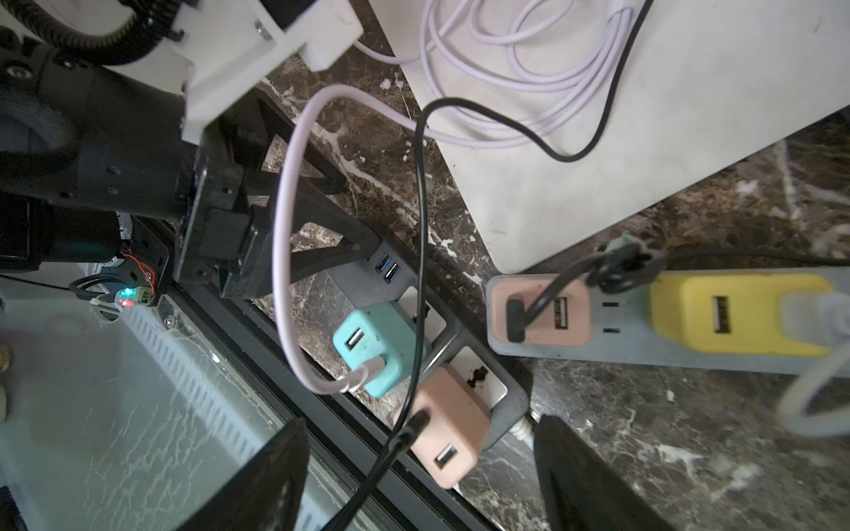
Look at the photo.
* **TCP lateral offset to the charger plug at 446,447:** 0.011 m to the right.
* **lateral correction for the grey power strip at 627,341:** Right.
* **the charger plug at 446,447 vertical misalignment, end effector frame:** 0.053 m down.
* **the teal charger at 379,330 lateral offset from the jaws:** 0.025 m to the left.
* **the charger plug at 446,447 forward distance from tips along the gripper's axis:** 0.031 m.
